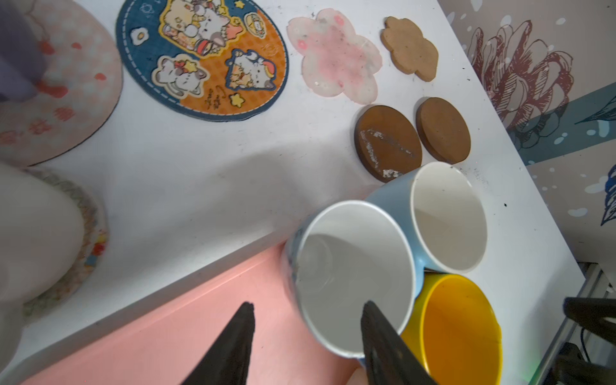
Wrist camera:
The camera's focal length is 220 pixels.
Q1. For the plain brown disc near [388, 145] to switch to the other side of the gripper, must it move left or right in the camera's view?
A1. Left.

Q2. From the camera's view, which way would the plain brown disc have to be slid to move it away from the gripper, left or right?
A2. Right.

